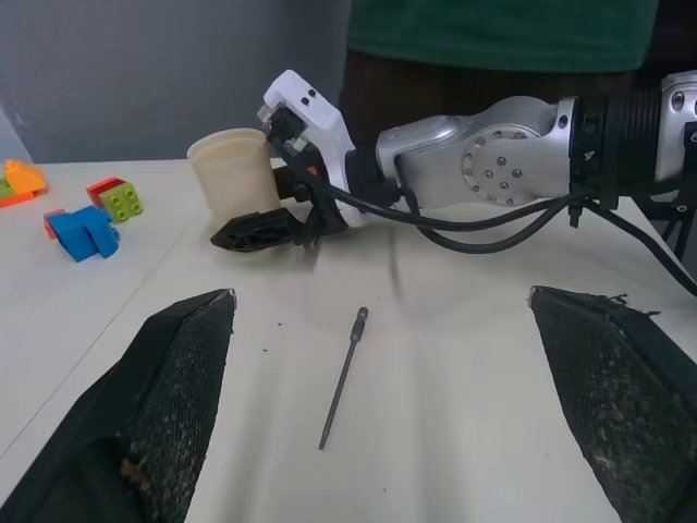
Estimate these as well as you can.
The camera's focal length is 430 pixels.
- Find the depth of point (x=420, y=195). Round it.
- ~33 centimeters
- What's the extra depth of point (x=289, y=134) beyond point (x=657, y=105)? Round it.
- ~7 centimeters
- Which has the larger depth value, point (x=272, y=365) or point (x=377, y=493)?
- Point (x=272, y=365)
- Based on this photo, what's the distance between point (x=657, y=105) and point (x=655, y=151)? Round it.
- ~3 centimeters
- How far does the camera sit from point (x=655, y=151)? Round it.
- ~25 centimeters
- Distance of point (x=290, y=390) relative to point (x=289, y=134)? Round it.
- ~18 centimeters
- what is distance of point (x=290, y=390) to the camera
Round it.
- ~28 centimeters
